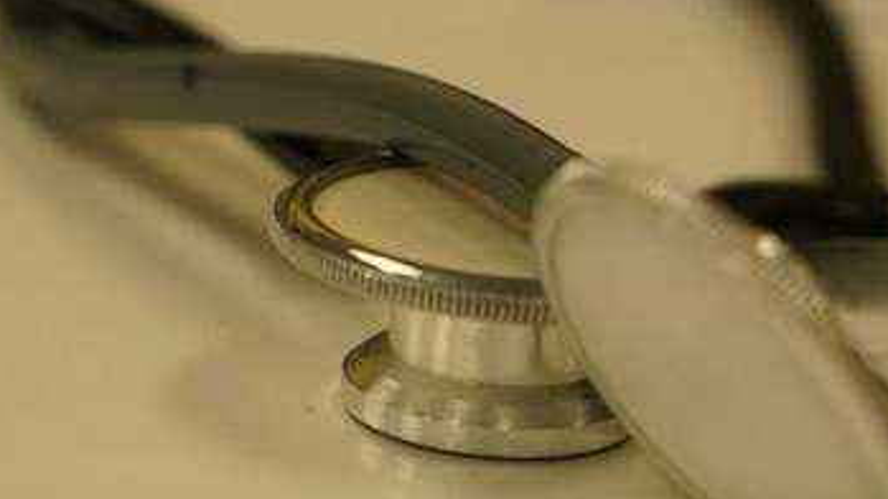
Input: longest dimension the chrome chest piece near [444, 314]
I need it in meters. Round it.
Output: 0.05 meters
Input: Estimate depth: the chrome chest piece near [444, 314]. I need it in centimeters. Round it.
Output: 37 centimeters
